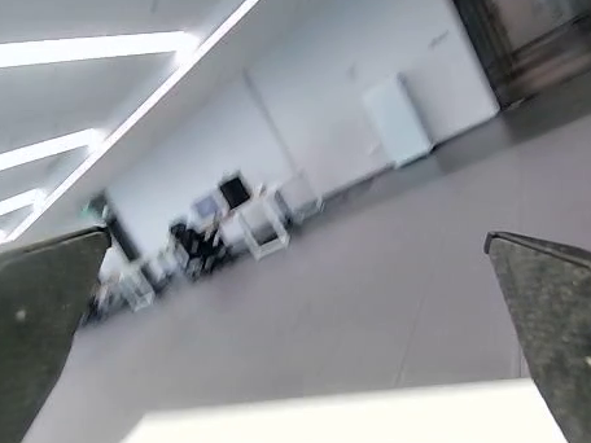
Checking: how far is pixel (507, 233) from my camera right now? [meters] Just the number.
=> 0.087
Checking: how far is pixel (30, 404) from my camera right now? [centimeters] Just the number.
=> 6.9
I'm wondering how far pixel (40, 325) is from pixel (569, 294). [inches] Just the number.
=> 3.6
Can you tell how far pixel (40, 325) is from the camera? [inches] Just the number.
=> 2.8
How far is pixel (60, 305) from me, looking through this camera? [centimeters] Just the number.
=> 7.7
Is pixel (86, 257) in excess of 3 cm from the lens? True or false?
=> true
